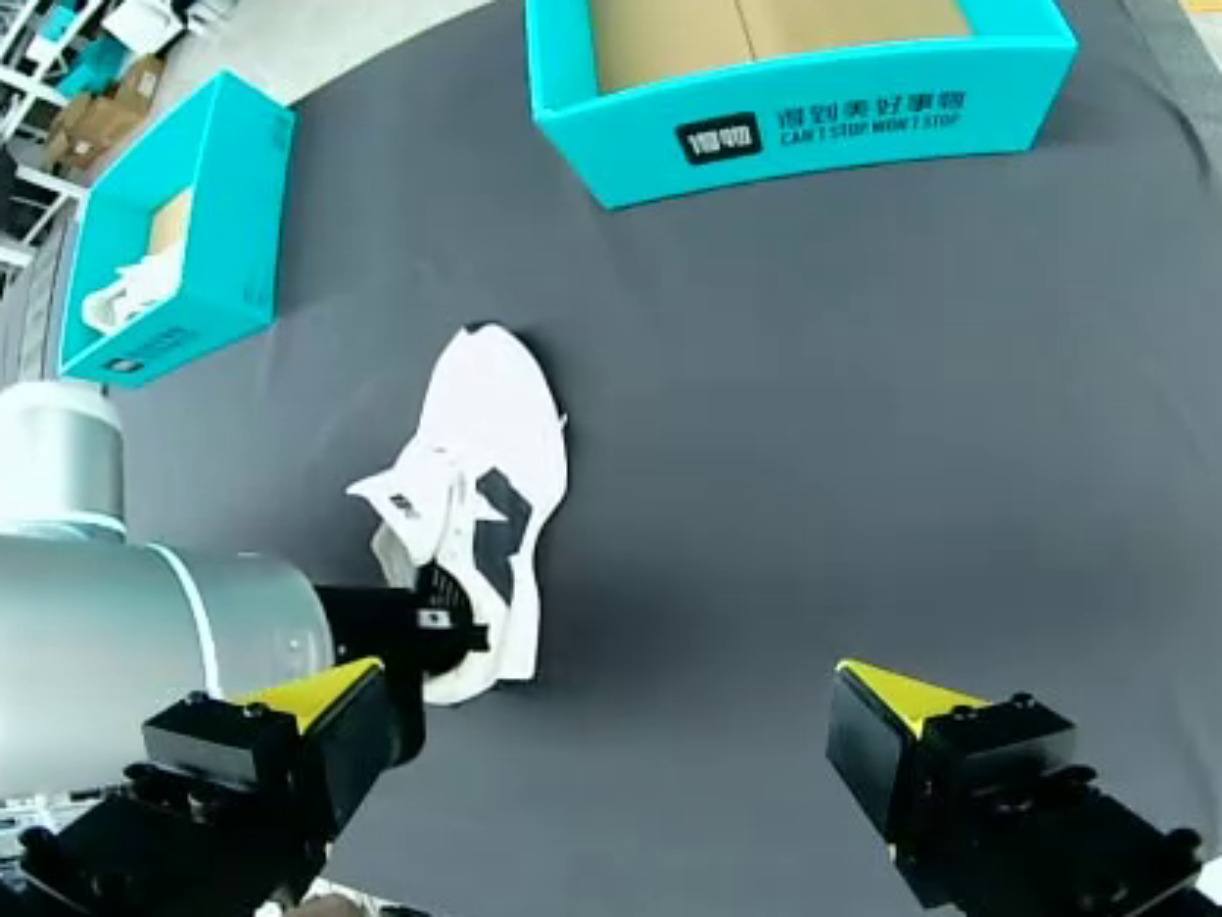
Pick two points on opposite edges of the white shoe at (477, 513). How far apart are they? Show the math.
Actual size ≈ 23.4 cm
Edges: (429, 385), (534, 665)
Size in the image = sqrt((534 - 429)^2 + (665 - 385)^2) = 299 px
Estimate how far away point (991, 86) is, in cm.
30.9
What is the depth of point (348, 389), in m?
0.562
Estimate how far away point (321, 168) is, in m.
0.610
